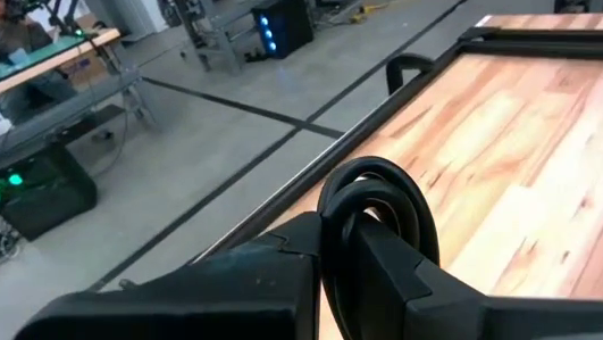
For this image, determine the depth of the spot at pixel (33, 122). Answer in feet. Use a full sentence. -> By my estimate, the spot at pixel (33, 122) is 8.0 feet from the camera.
How much farther into the scene does the spot at pixel (151, 146) lie than the spot at pixel (201, 181), in feet? Use a full sentence. -> Subtracting the depth of the spot at pixel (201, 181) from that of the spot at pixel (151, 146) gives 2.1 feet.
Which would the camera see as farther away: the spot at pixel (246, 3) or the spot at pixel (228, 148)? Use a full sentence. -> Of the spot at pixel (246, 3) and the spot at pixel (228, 148), the more remote from the camera is the spot at pixel (246, 3).
Estimate the distance between the camera and the spot at pixel (1, 270). Answer in feet. Use a full sentence. -> The scene depth at the spot at pixel (1, 270) is 7.2 feet.
Checking: how far is the spot at pixel (83, 177) from my camera right now, in feet? Use a full sentence. -> The spot at pixel (83, 177) lies at roughly 8.0 feet from the camera.
How long would a straight line from the spot at pixel (228, 148) to the spot at pixel (201, 181) be, in feet? Use a full sentence. -> In the real scene, the spot at pixel (228, 148) and the spot at pixel (201, 181) are separated by 1.1 feet, point to point.
Length of the straight line joining the spot at pixel (246, 3) and the spot at pixel (151, 146), in feet? Use a full sentence. -> From the spot at pixel (246, 3) to the spot at pixel (151, 146) it is 5.5 feet.
